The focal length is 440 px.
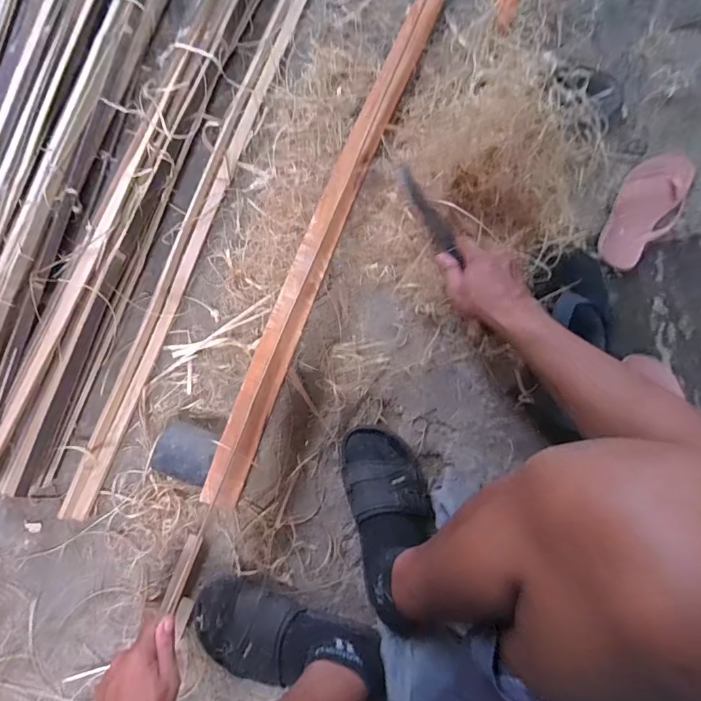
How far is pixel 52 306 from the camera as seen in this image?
23.44 inches

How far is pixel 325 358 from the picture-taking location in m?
0.681

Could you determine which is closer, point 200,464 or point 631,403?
point 631,403

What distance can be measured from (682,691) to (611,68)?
3.313 feet

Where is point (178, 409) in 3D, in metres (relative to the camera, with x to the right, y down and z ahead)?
(-0.266, 0.092, 0.639)

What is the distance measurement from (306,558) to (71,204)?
63.9 cm

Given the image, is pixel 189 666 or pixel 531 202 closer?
pixel 189 666

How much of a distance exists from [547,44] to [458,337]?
593 millimetres

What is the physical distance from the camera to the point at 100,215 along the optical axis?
0.642 metres

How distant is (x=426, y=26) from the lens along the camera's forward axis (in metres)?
0.820

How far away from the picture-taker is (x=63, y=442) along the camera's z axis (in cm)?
58.5

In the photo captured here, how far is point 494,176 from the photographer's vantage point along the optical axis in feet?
2.287

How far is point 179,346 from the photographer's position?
0.660 meters

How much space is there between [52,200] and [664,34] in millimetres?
1085

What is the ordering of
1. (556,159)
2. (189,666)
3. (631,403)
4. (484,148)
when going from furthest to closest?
(556,159), (484,148), (189,666), (631,403)

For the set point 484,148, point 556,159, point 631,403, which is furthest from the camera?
point 556,159

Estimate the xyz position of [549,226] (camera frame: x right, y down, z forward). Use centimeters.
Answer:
(30.1, -19.0, 74.2)

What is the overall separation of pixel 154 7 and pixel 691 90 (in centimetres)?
93.7

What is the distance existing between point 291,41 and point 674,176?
0.691 metres

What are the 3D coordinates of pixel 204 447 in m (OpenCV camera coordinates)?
(-0.203, 0.134, 0.574)

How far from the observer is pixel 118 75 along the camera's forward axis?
707mm

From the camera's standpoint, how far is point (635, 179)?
80.0 cm
